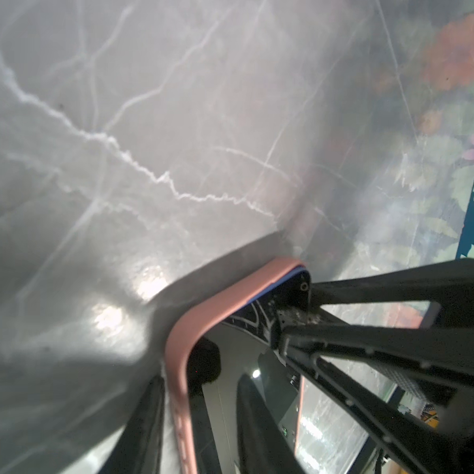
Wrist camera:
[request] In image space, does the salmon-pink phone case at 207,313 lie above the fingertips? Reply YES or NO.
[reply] YES.
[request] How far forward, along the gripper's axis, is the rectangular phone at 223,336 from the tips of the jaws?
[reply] The rectangular phone at 223,336: 0.3 in.
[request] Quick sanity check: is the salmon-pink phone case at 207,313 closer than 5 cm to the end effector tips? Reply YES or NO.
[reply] YES
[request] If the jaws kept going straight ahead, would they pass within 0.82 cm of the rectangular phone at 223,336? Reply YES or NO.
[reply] NO
